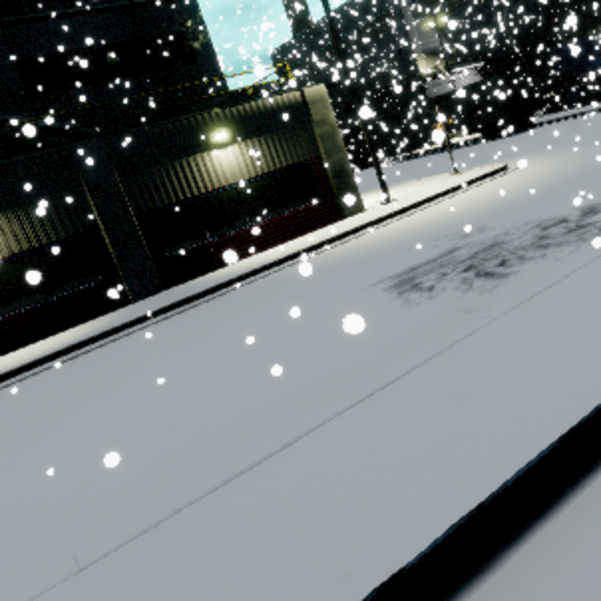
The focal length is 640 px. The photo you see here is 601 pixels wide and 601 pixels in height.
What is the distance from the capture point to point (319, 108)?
23.1m

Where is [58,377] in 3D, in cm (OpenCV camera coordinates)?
(-506, 160, 1503)

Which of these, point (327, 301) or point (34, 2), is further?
point (34, 2)

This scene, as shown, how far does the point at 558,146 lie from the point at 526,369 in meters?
22.8

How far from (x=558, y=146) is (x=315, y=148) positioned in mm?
10820

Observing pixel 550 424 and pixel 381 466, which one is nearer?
pixel 550 424

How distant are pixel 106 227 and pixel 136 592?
1635 centimetres

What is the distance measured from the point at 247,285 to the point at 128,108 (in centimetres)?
1403

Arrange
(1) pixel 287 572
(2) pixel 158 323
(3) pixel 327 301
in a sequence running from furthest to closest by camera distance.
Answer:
(2) pixel 158 323 > (3) pixel 327 301 > (1) pixel 287 572

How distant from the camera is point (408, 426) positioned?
5860 millimetres

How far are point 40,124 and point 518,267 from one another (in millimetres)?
19665

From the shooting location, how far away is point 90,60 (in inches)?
1087

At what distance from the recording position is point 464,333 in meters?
7.54

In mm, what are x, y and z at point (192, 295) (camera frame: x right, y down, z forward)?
(-2790, -187, 18081)

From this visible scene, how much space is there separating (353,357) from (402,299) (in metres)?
2.42

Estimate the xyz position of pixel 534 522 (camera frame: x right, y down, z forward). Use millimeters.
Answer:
(1771, 1665, 4646)

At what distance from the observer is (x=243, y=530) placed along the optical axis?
528 centimetres

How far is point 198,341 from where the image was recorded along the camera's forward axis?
1363cm

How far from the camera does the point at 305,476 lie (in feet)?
18.8

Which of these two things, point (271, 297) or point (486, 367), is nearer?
point (486, 367)

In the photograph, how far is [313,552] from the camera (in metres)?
4.62

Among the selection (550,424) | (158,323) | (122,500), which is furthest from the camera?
(158,323)

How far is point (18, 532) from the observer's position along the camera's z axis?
7.70m
